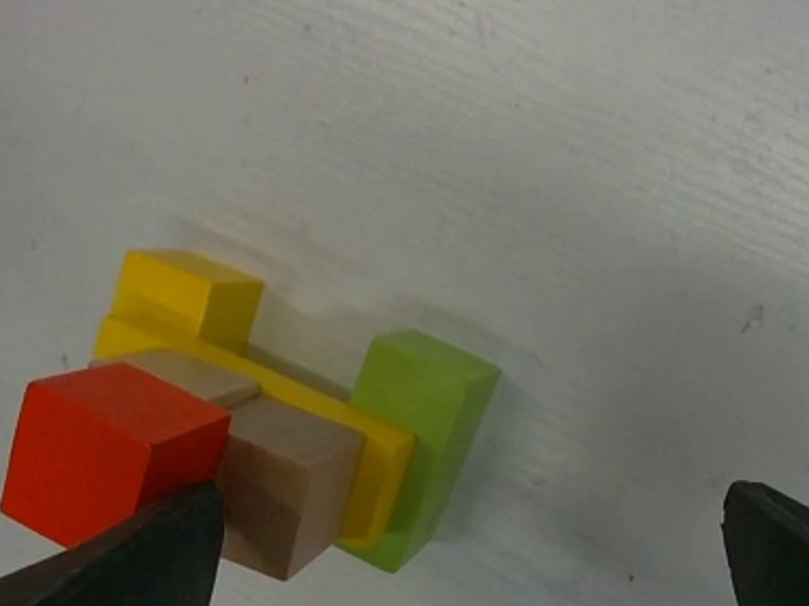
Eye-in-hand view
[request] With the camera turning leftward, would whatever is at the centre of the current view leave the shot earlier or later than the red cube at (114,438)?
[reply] earlier
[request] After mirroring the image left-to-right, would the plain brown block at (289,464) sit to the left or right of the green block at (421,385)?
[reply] right
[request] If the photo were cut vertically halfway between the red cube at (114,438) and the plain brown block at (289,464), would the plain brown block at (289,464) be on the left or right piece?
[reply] right
